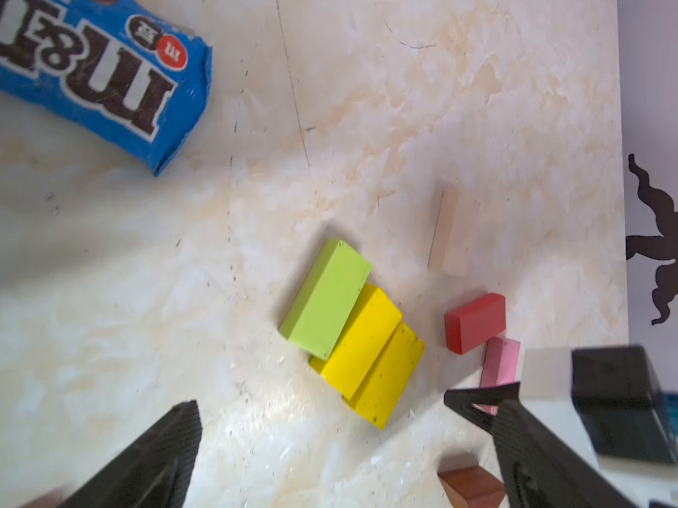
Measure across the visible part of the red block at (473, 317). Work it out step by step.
Actual size ≈ 3.4 cm
Edges: (467, 303), (485, 342)
Apparent size = √((485 − 467)² + (342 − 303)²) = 43 px
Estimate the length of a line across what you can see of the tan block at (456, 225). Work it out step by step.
Actual size ≈ 6.6 cm
Edges: (446, 274), (464, 191)
Apparent size = √((464 − 446)² + (274 − 191)²) = 85 px
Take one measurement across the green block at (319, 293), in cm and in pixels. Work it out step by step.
Actual size ≈ 3.2 cm
Edges: (302, 284), (351, 310)
Apparent size = √((351 − 302)² + (310 − 284)²) = 55 px
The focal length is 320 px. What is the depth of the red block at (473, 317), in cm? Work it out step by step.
Depth = focal length × actual size ÷ apparent size = 320 × 3.4 ÷ 43 = 25.3 cm
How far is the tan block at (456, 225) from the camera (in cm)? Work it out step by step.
Depth = focal length × actual size ÷ apparent size = 320 × 6.6 ÷ 85 = 24.8 cm
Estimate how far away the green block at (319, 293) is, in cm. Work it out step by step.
Depth = focal length × actual size ÷ apparent size = 320 × 3.2 ÷ 55 = 18.6 cm
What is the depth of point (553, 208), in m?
0.343
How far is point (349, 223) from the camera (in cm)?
20.3
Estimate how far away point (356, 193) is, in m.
0.204
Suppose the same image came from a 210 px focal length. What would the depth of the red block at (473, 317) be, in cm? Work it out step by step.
Depth = focal length × actual size ÷ apparent size = 210 × 3.4 ÷ 43 = 16.6 cm
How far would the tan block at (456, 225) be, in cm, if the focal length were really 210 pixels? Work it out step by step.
Depth = focal length × actual size ÷ apparent size = 210 × 6.6 ÷ 85 = 16.3 cm
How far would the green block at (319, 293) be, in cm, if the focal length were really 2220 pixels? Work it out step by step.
Depth = focal length × actual size ÷ apparent size = 2220 × 3.2 ÷ 55 = 129.2 cm
